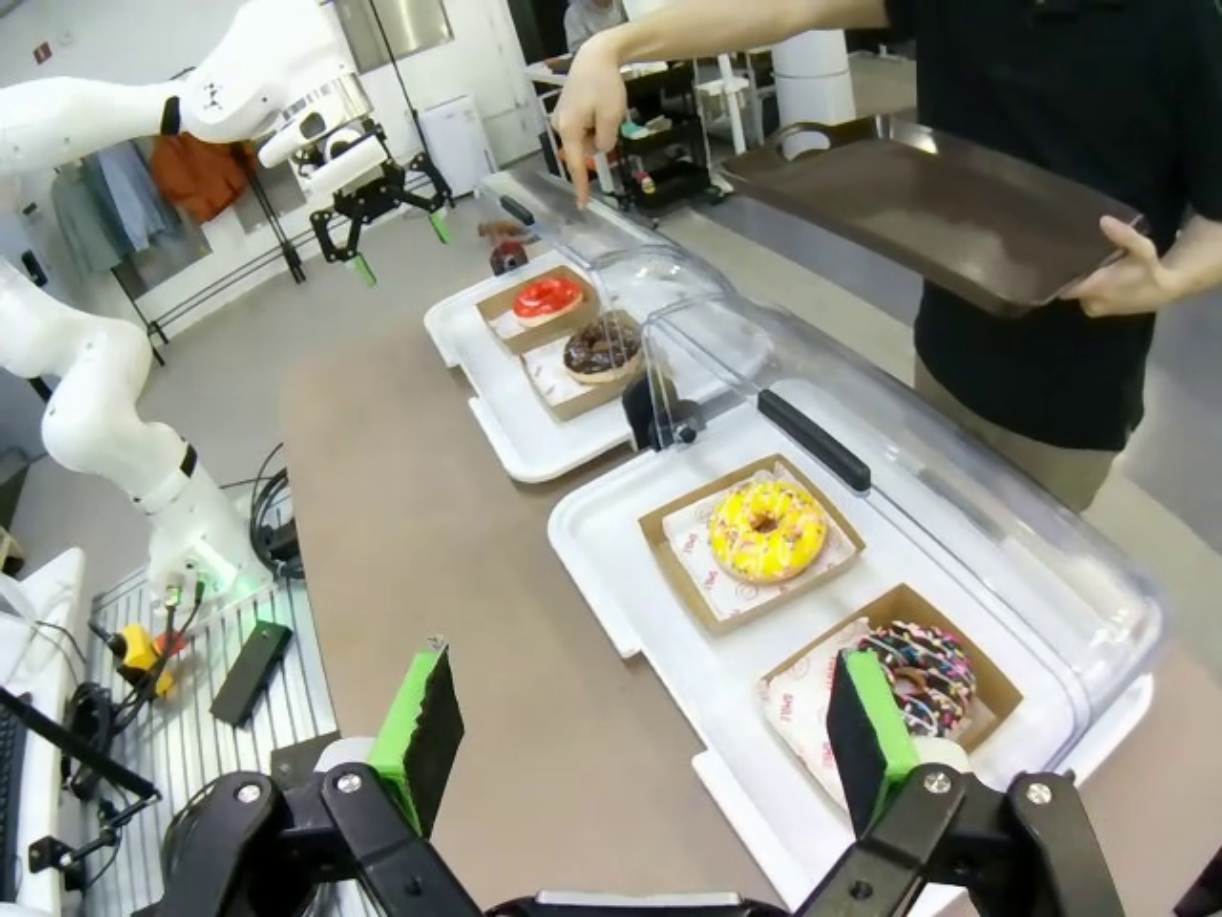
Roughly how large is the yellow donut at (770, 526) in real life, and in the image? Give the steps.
Actual size ~ 9.4 cm
Edges: (711, 533), (825, 533)
Size in pixels = 825 - 711 = 114 px
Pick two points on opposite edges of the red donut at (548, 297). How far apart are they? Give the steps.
Actual size ~ 9.1 cm
Edges: (516, 312), (579, 284)
Size in pixels = sqrt((579 - 516)**2 + (312 - 284)**2) = 69 px
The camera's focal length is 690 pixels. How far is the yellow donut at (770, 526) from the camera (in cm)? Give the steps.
Distance from the camera = focal length * actual size / size in pixels = 690 * 9.4 / 114 = 56.9 cm
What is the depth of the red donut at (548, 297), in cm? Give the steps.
Distance from the camera = focal length * actual size / size in pixels = 690 * 9.1 / 69 = 91.0 cm
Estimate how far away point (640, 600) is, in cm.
55.9
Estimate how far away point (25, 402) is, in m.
2.822
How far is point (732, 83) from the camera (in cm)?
291.4
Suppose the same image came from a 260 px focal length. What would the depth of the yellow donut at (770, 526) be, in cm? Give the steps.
Distance from the camera = focal length * actual size / size in pixels = 260 * 9.4 / 114 = 21.4 cm
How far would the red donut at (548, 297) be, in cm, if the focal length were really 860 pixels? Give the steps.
Distance from the camera = focal length * actual size / size in pixels = 860 * 9.1 / 69 = 113.4 cm
